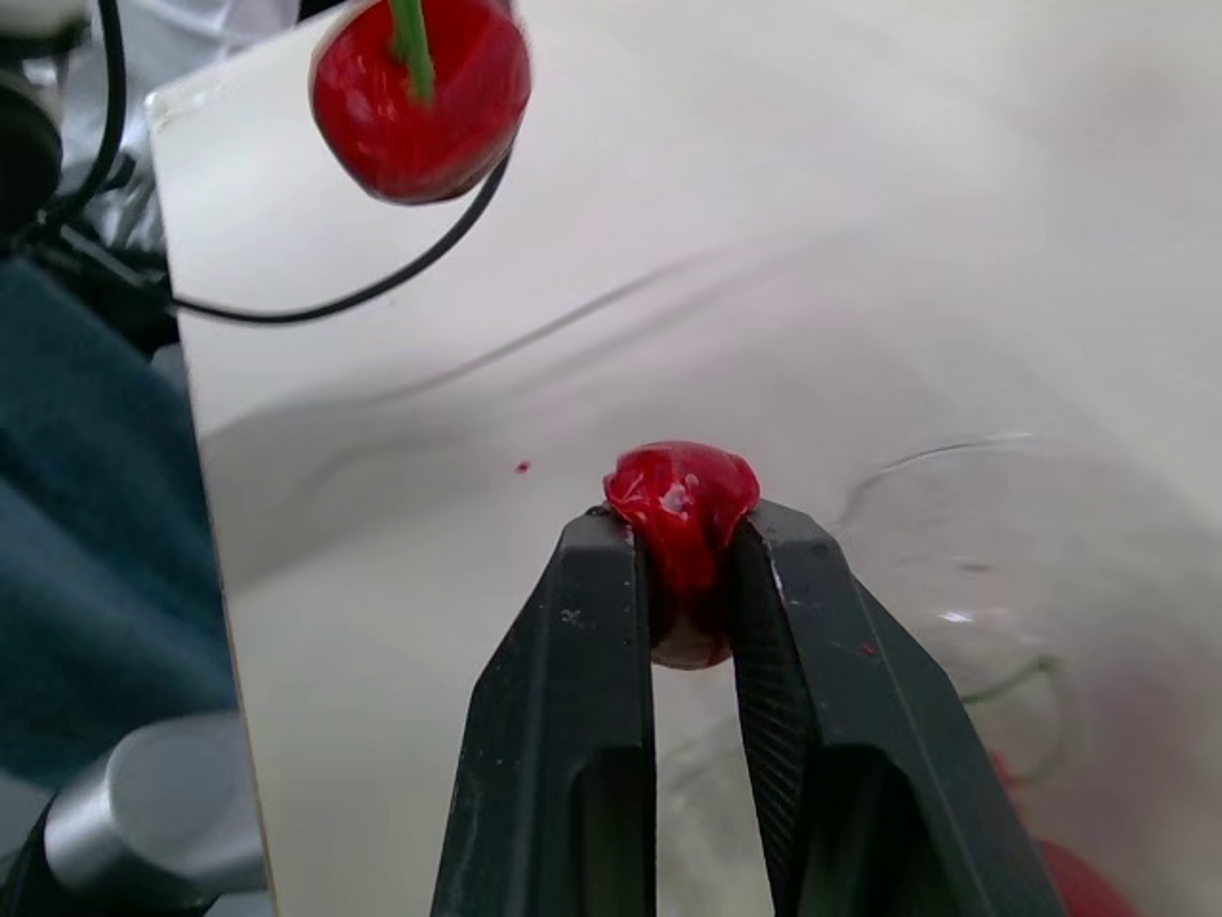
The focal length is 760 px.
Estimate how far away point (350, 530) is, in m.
0.284
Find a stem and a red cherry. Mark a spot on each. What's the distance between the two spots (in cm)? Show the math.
Stem: pixel (422, 62), depth ≈ 9.4 cm
Red cherry: pixel (413, 151), depth ≈ 9.8 cm
Offset in the image plane ≈ 1.0 cm
Depth offset = 9.8 - 9.4 = 0.4 cm
Distance = √(offset in the image plane² + depth offset²) = √(1.0² + 0.4²) = 1.1 cm
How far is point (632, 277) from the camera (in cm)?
32.3
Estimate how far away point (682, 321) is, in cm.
30.2
